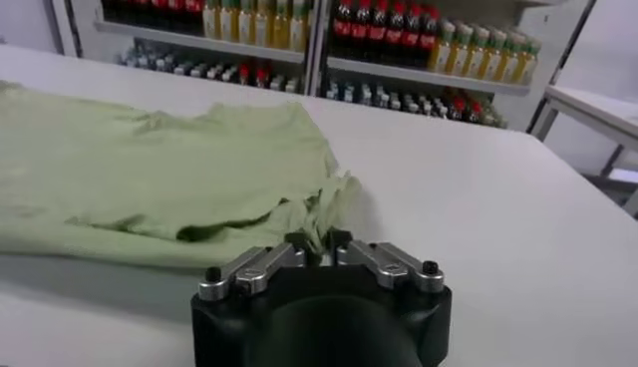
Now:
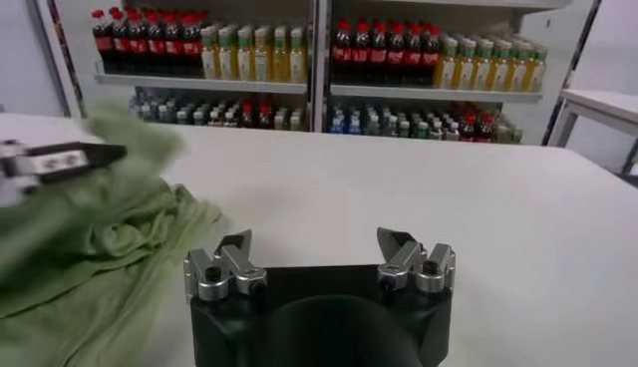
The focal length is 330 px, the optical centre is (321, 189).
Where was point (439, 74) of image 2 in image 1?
[434, 58]
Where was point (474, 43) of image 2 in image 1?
[470, 30]
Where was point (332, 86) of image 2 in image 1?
[329, 58]
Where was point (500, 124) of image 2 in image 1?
[488, 114]
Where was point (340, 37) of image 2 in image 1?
[341, 10]
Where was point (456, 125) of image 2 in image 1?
[445, 110]
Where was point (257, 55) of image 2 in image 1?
[258, 19]
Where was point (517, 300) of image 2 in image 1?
[439, 237]
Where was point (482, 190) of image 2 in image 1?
[439, 158]
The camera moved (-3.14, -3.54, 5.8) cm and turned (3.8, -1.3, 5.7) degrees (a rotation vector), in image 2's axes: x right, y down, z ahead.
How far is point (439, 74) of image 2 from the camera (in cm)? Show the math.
In image 1: (434, 58)
Lens distortion: small
Without the rotation = (434, 58) rotated by (-3.8, 1.3, -5.7) degrees = (427, 71)
Shift in x = 427 − 439 = -12 px
Pixels from centre = 427 − 321 = 106 px
Depth = (focal length × move right − pixels from centre × move ahead) ÷ shift = (330 × (-3.14) − 106 × 5.8) ÷ (-12) = (-1036.2 − 614.8) ÷ (-12) = -1651 ÷ (-12) = 137.6 cm
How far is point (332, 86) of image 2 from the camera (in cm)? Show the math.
In image 1: (329, 58)
Lens distortion: small
Without the rotation = (329, 58) rotated by (-3.8, 1.3, -5.7) degrees = (325, 82)
Shift in x = 325 − 332 = -7 px, too small to triangulate
Depth ≈ 133.0 cm
